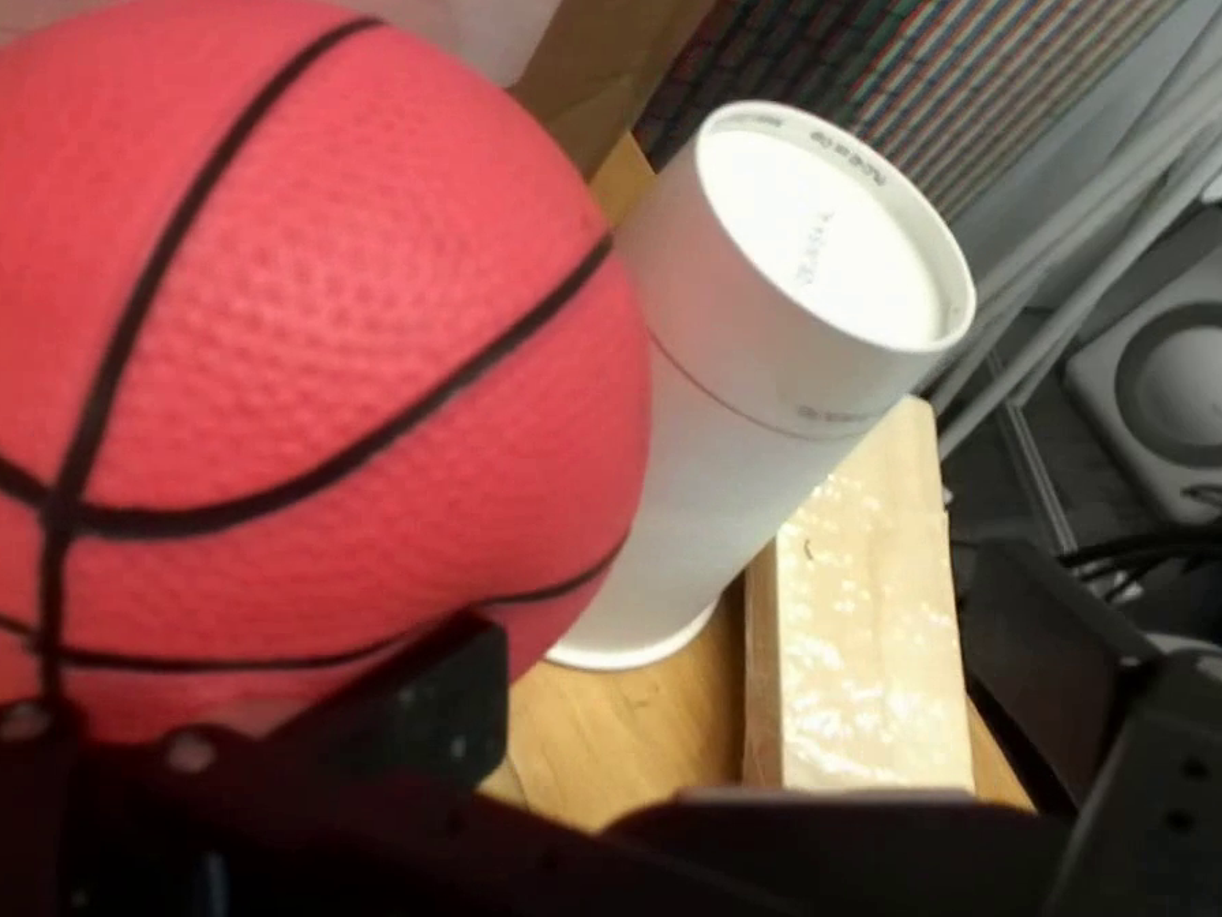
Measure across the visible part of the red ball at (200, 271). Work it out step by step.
Physical span ≈ 8.1 cm
Edge pixels: (152, 0), (280, 714)
Span in the image = √((280 - 152)² + (714 - 0)²) = 725 px
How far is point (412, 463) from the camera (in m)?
0.105
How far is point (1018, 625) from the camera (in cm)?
14.5
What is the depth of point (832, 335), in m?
0.157
